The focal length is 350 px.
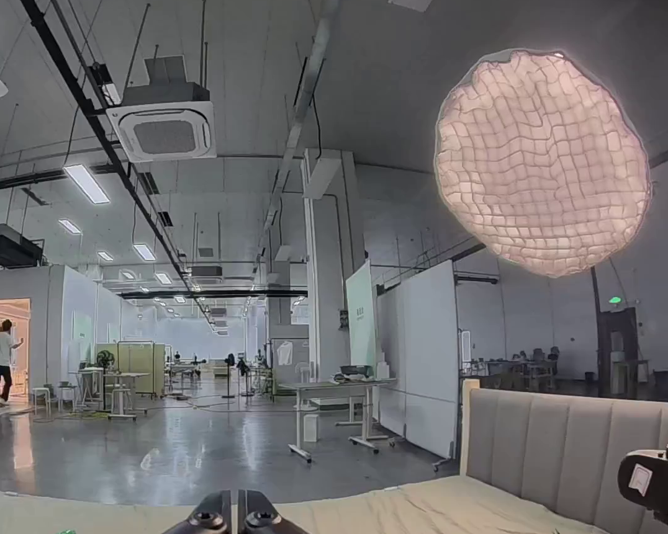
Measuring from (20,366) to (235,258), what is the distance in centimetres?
553.8

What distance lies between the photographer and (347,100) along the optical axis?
580.2 cm

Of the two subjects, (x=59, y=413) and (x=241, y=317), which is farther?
(x=241, y=317)

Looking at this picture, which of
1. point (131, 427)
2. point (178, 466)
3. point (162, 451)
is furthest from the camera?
point (131, 427)

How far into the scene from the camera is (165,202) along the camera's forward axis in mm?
7751

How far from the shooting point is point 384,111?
6121mm

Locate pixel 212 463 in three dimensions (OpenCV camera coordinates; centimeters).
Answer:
(-107.1, 183.4, 279.7)

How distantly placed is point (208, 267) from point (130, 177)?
11.021ft

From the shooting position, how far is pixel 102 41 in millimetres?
3599

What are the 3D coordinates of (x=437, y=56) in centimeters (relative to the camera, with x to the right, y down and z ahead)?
(175.0, -320.0, 482.7)

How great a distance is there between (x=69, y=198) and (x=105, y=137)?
386.1cm

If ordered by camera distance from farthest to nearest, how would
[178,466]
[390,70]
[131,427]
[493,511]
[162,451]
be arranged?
[390,70]
[131,427]
[162,451]
[178,466]
[493,511]

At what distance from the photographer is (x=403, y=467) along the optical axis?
109.75 inches

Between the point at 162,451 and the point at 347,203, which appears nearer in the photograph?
the point at 162,451

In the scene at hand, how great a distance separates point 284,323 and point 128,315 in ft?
11.262

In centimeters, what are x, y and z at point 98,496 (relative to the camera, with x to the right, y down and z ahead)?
(-159.4, 160.0, 170.8)

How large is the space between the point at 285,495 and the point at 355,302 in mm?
3049

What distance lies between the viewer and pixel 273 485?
2.295 m

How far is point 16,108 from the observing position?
389.4 centimetres

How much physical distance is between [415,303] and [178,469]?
9.451ft

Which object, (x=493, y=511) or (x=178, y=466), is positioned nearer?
(x=493, y=511)

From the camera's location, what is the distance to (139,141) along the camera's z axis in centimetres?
322.5

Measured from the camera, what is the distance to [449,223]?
28.954 feet
